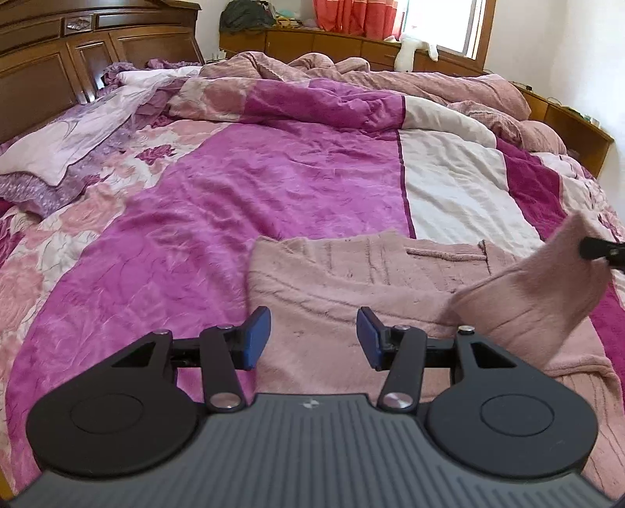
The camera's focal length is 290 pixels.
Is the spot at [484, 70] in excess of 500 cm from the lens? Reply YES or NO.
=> NO
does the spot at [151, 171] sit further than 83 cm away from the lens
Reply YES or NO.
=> NO
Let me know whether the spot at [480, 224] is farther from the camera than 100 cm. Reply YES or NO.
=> NO
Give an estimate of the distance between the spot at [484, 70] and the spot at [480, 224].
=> around 252.1 cm
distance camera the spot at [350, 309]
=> around 25.2 cm
